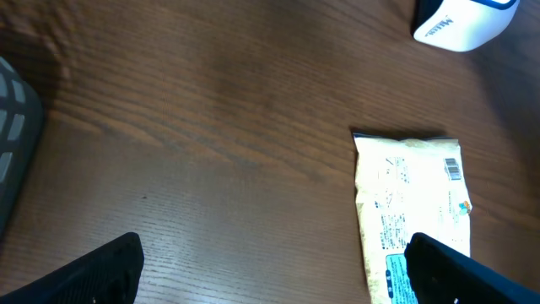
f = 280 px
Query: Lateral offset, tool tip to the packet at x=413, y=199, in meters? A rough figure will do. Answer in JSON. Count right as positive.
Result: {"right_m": 0.16}
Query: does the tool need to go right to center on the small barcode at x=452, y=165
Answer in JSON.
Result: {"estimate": true}
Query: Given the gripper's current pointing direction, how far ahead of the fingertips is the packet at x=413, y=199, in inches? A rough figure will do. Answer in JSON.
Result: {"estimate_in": 7}
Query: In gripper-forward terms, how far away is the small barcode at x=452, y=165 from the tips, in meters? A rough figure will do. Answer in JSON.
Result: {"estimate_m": 0.19}
